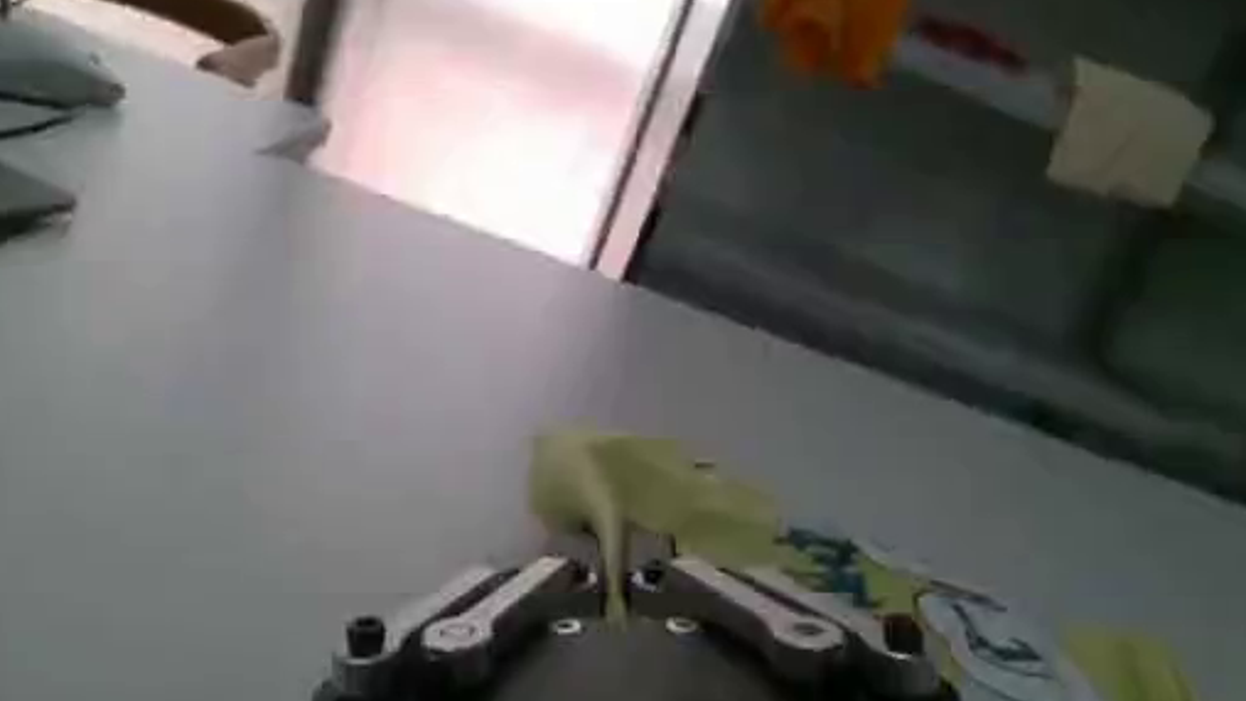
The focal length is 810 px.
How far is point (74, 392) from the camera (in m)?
0.279
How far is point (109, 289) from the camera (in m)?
0.352
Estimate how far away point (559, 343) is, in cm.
48.0
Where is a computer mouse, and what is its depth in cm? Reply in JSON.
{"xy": [15, 55], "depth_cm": 54.4}
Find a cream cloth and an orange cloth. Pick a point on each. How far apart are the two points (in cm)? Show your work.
Cream cloth: pixel (1129, 134), depth ≈ 110.8 cm
Orange cloth: pixel (839, 11), depth ≈ 105.1 cm
Difference in the image plane ≈ 44.5 cm
Depth difference = 110.8 - 105.1 = 5.7 cm
Straight-line distance = sqrt(difference in the image plane^2 + depth difference^2) = sqrt(44.5^2 + 5.7^2) = 44.9 cm
